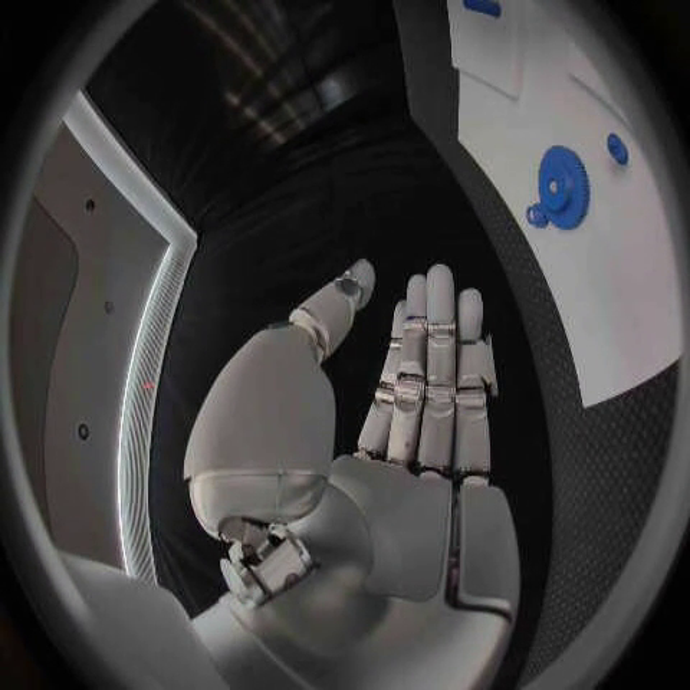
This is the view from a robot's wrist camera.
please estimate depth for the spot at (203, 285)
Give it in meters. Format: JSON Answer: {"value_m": 1.051}
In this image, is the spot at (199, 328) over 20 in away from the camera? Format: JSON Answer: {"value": true}
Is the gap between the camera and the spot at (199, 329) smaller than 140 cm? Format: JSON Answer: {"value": true}
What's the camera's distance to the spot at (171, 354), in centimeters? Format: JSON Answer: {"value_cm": 102.6}
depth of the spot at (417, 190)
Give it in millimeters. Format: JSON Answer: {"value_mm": 697}
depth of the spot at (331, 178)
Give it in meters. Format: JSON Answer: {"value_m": 0.878}
